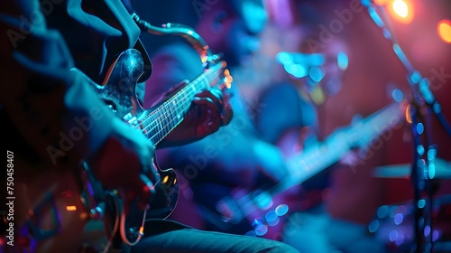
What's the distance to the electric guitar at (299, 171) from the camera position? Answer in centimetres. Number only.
294.6

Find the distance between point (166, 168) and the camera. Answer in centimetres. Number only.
256.3

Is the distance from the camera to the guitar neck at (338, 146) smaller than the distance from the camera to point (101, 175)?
No.

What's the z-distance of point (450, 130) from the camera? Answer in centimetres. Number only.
336.3

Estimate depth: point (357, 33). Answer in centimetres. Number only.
320.9

